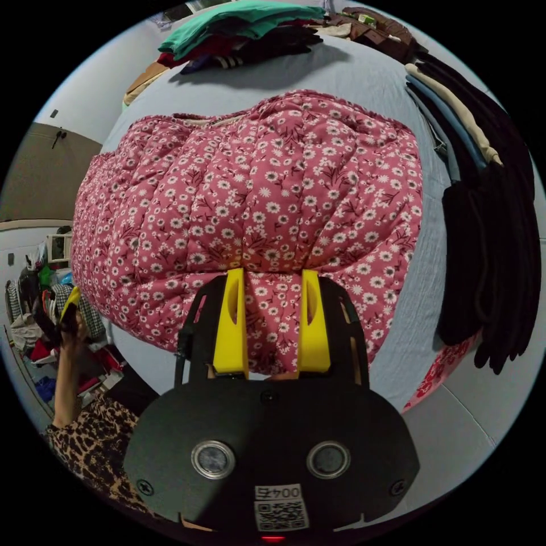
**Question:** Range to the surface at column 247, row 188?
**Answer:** As far as I can tell, the surface at column 247, row 188 is 0.11 meters from the camera.

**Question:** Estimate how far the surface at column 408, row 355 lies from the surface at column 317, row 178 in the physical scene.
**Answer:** distance from the surface at column 317, row 178 to the surface at column 408, row 355 is roughly 0.29 meters

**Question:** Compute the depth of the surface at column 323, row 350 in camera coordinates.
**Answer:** The photo places the surface at column 323, row 350 at a depth of 0.07 meters.

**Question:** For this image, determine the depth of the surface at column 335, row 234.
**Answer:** The distance from the camera to the surface at column 335, row 234 comes out to 0.11 meters.

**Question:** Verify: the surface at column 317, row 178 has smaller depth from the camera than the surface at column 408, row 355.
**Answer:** yes

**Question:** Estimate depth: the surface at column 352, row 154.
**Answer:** Relative to the camera, the surface at column 352, row 154 sits at a depth of 0.10 meters.

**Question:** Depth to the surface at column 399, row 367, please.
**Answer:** From where the picture was taken, the surface at column 399, row 367 is about 0.19 meters away.

